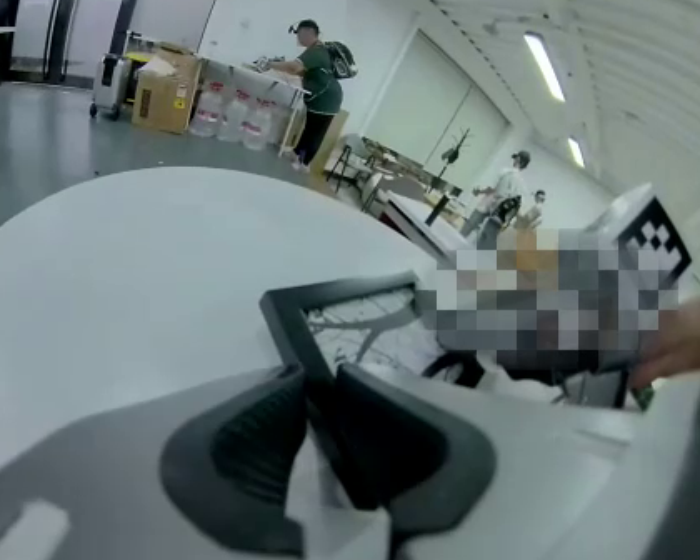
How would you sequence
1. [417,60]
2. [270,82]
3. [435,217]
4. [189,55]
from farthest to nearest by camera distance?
[417,60], [270,82], [189,55], [435,217]

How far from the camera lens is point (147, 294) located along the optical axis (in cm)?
13.4

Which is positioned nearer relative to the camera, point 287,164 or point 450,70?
point 287,164

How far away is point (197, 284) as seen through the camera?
164mm

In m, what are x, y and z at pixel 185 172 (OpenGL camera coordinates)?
(-0.176, 0.113, -0.219)

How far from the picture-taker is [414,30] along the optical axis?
2364 mm

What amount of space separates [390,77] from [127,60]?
311.7 cm

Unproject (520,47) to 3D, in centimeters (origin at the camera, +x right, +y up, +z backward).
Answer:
(228.7, 277.8, -207.2)

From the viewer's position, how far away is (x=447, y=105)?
359.1cm

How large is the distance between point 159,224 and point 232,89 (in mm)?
2621

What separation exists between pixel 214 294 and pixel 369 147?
374.2 cm

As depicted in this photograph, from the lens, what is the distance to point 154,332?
12.7 cm

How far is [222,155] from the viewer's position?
1.82 meters

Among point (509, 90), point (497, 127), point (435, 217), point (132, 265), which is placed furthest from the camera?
point (497, 127)

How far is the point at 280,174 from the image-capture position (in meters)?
2.11

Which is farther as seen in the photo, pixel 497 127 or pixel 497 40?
pixel 497 127

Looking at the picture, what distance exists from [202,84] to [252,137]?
0.74 m

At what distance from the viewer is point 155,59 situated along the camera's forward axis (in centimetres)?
133.2

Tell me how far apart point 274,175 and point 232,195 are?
201.8 cm

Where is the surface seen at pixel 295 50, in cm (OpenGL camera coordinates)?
(-54.8, 256.8, -208.3)

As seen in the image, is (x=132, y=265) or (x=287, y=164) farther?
(x=287, y=164)

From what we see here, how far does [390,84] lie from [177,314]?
4.03 m

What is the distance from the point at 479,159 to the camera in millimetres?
4812
